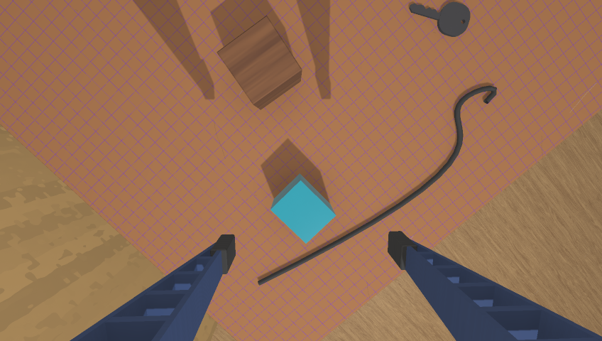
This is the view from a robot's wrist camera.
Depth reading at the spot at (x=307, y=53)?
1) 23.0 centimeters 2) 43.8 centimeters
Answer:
1)
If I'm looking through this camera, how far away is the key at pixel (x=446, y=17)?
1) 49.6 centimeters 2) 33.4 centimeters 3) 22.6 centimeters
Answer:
3)
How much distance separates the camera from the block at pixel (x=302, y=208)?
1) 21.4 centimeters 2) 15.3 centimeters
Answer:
1)
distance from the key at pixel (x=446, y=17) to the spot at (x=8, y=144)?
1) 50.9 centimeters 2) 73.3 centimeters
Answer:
2)
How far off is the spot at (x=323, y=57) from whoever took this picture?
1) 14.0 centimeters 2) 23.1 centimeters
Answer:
2)
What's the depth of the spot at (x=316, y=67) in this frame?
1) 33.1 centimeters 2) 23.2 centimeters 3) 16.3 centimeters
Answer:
2)
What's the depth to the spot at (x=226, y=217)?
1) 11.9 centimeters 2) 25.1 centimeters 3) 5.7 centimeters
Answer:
2)
